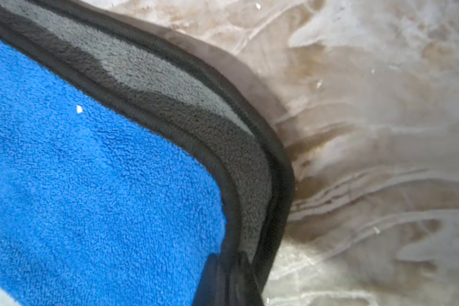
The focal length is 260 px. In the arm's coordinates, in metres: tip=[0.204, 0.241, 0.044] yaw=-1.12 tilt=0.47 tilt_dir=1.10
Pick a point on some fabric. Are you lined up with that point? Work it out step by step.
Fabric: pixel (71, 202)
Going straight down, the gripper lands at: (245, 234)
Gap right in the image ≈ -0.097 m
Gap up in the image ≈ 0.002 m
Image right, in the arm's axes = (cos(yaw), sin(yaw)) = (cos(-1.12), sin(-1.12)) = (0.436, -0.900)
Image up, in the arm's axes = (-sin(yaw), cos(yaw)) = (0.900, 0.436)
Move = gap right · image right + gap up · image up = -0.097 · (0.436, -0.900) + 0.002 · (0.900, 0.436) = (-0.040, 0.088) m
New position = tip + move = (0.204, 0.241) + (-0.040, 0.088) = (0.164, 0.329) m
Distance to move = √((-0.040)² + 0.088²) = 0.097 m
Lined up (within 0.02 m)? 0.097 ≥ 0.02, so no
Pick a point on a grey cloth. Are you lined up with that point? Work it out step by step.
Grey cloth: pixel (141, 77)
Going straight down, the gripper lands at: (245, 234)
Gap right in the image ≈ -0.053 m
Gap up in the image ≈ 0.066 m
Image right, in the arm's axes = (cos(yaw), sin(yaw)) = (cos(-1.12), sin(-1.12)) = (0.436, -0.900)
Image up, in the arm's axes = (-sin(yaw), cos(yaw)) = (0.900, 0.436)
Move = gap right · image right + gap up · image up = -0.053 · (0.436, -0.900) + 0.066 · (0.900, 0.436) = (0.036, 0.076) m
New position = tip + move = (0.204, 0.241) + (0.036, 0.076) = (0.240, 0.317) m
Distance to move = √(0.036² + 0.076²) = 0.084 m
Lined up (within 0.02 m)? 0.084 ≥ 0.02, so no
